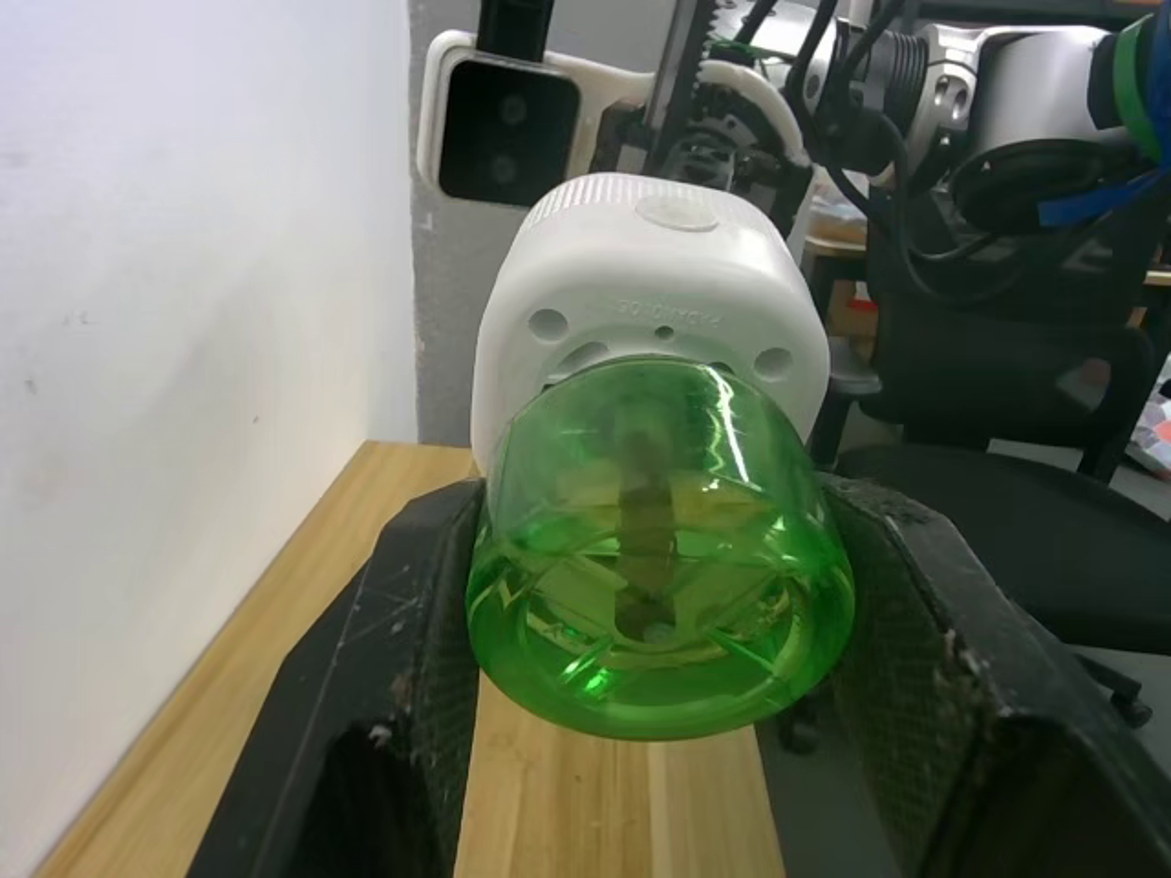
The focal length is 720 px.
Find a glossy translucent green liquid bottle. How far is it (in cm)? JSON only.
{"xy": [661, 589], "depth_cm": 7.5}
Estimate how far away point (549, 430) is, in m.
0.085
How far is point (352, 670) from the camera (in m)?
0.061
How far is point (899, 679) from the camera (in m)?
0.069
